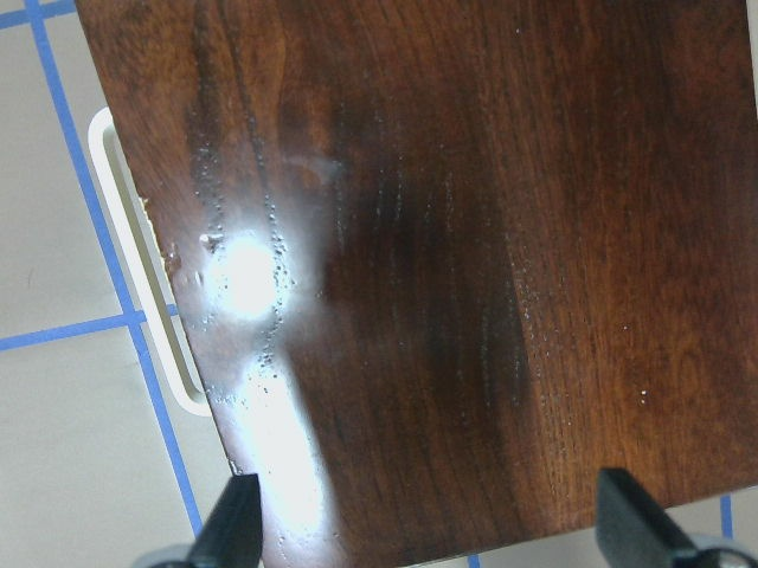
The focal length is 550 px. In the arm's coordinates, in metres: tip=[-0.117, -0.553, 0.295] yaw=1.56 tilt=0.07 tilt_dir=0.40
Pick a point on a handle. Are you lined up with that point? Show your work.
Handle: at (101, 136)
Going straight down, the gripper lands at: (405, 378)
Error right in the picture: about -0.145 m
Error up in the picture: about 0.113 m
Picture right, in the arm's axes = (cos(yaw), sin(yaw)) = (cos(1.56), sin(1.56)) = (0.011, 1.000)
Picture up, in the arm's axes = (-sin(yaw), cos(yaw)) = (-1.000, 0.011)
Move = error right * picture right + error up * picture up = -0.145 * (0.011, 1.000) + 0.113 * (-1.000, 0.011) = (-0.115, -0.144) m
Target = tip + move = (-0.117, -0.553) + (-0.115, -0.144) = (-0.232, -0.697) m
Distance to move = sqrt((-0.115)^2 + (-0.144)^2) = 0.184 m
Lined up (within 0.02 m)? 0.184 >= 0.02, so no
